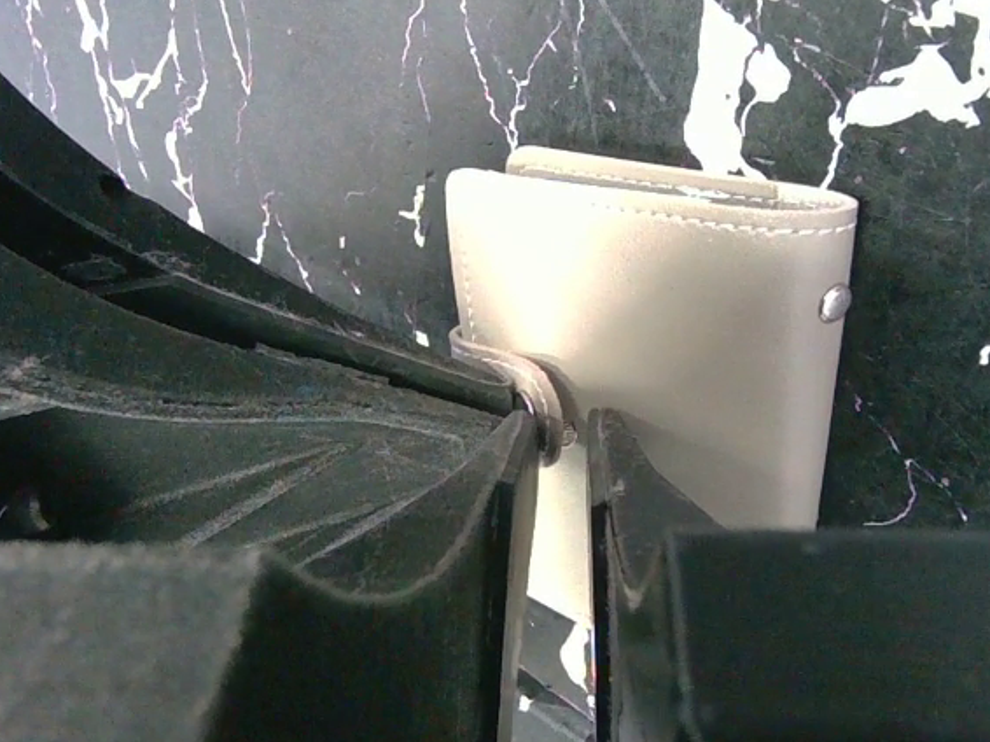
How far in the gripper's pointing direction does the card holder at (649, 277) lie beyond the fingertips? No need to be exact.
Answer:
around 0.01 metres
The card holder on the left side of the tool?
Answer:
no
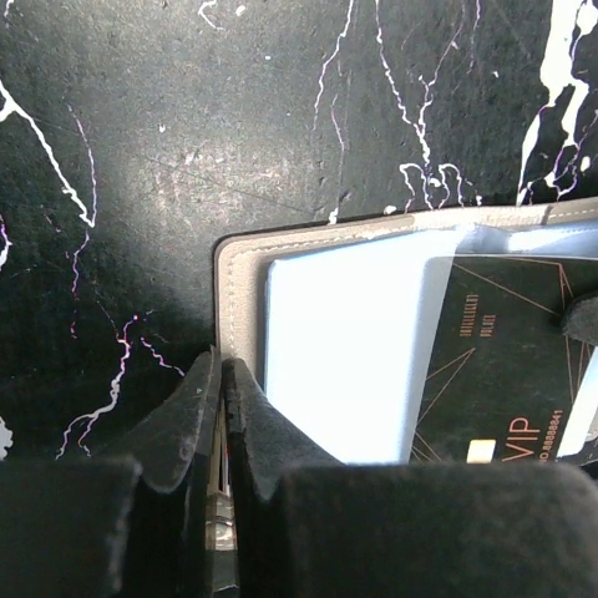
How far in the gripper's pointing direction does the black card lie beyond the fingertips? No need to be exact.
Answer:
around 0.01 metres
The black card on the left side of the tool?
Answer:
no
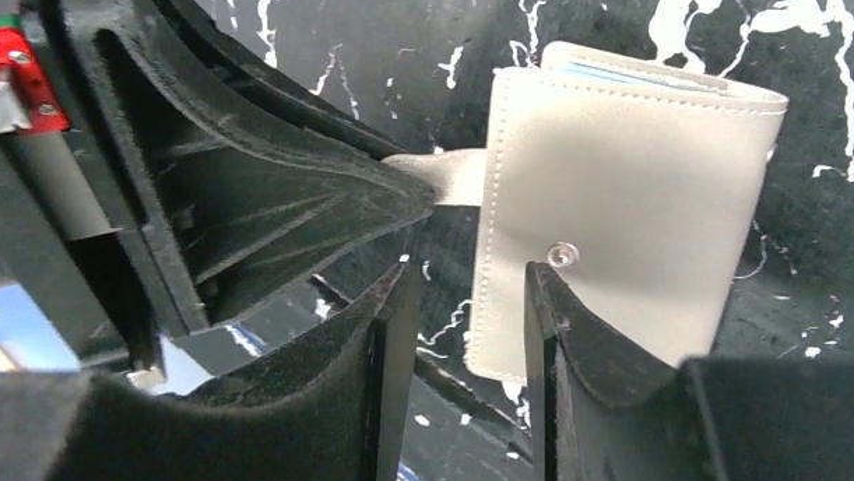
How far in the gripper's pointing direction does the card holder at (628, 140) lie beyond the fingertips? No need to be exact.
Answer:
around 0.03 metres
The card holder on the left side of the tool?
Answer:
no
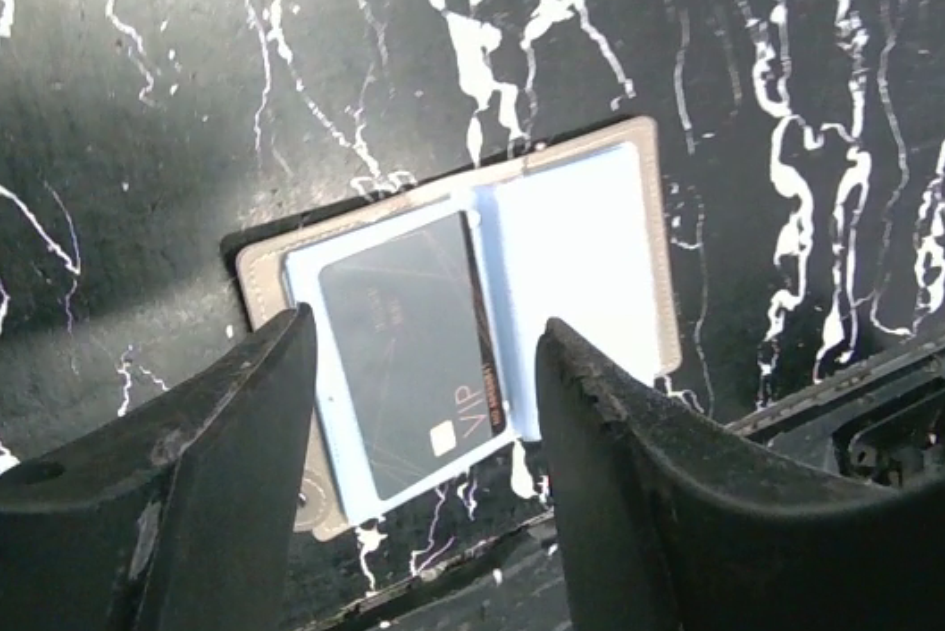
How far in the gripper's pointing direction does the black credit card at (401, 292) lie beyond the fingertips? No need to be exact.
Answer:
around 0.06 metres
